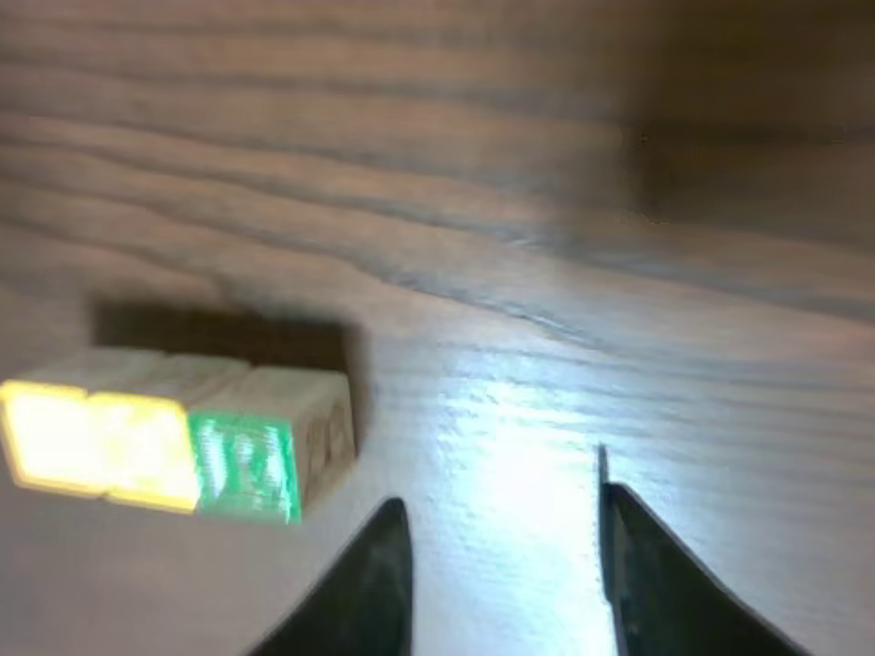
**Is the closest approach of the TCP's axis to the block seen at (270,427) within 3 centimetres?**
no

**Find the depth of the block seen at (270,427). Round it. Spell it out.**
fourteen centimetres

